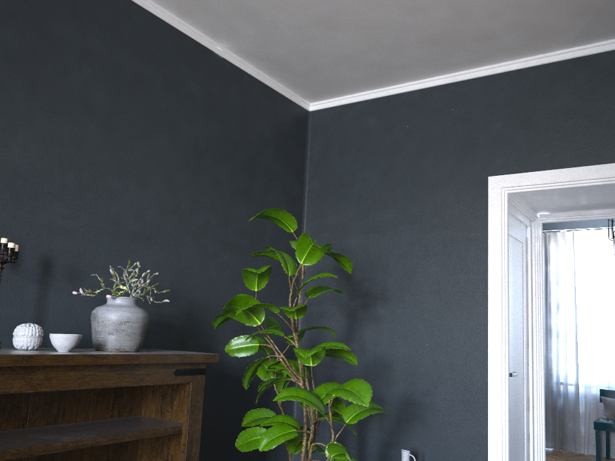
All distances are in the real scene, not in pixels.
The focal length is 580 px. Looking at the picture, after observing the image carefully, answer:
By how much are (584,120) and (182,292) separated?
8.10ft

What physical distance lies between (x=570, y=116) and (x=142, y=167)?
2417mm

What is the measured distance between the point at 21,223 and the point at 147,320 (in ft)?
2.19

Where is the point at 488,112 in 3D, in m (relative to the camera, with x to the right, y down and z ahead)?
(1.13, -0.74, 3.60)

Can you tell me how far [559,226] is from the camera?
25.5 feet

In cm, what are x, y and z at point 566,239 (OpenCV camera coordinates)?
(339, 12, 751)

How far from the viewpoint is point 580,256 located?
24.1 ft

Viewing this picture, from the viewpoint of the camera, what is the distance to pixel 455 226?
359cm

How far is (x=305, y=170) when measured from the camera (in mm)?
4305

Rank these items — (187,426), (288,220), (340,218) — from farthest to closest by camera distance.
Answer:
(340,218) → (288,220) → (187,426)

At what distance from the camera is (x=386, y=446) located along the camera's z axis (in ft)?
11.8

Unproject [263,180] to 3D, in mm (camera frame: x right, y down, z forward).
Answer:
(-293, -332, 3871)

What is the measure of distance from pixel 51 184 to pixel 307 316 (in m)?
2.04

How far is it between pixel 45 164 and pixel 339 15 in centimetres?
170

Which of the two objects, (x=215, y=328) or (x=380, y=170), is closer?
(x=215, y=328)

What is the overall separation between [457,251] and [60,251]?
2243mm

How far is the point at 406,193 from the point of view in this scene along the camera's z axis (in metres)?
3.82

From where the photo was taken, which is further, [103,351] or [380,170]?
[380,170]

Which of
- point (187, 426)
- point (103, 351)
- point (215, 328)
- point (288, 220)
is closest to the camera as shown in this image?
point (103, 351)

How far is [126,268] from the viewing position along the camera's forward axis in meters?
2.64

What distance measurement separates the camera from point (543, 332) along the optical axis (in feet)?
13.4

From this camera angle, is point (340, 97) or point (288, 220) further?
point (340, 97)

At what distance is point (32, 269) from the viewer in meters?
2.49
